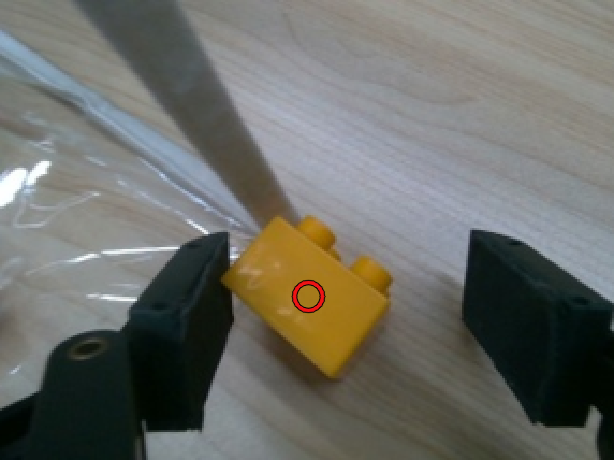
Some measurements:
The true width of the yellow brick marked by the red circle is two centimetres.
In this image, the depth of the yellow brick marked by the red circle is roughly nine centimetres.
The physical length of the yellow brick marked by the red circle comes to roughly three centimetres.
